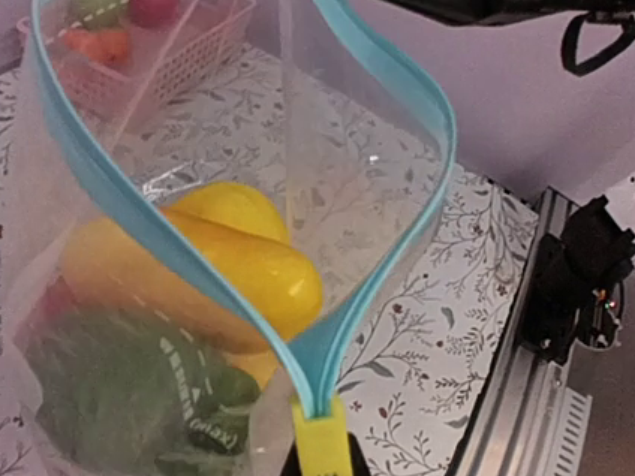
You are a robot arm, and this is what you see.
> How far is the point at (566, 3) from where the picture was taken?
14.4 centimetres
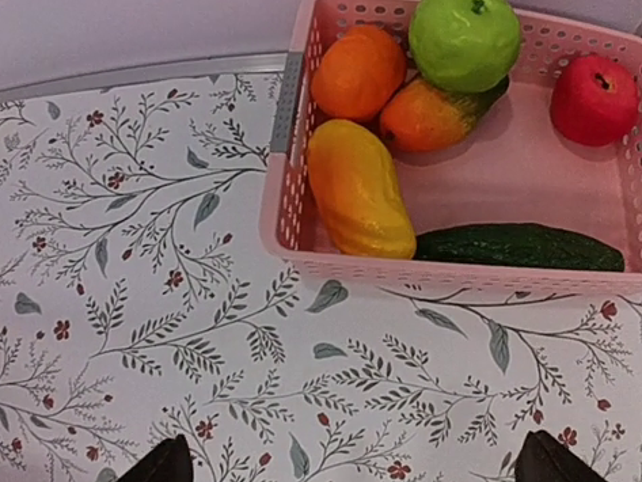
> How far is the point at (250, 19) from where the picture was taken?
36.9 centimetres
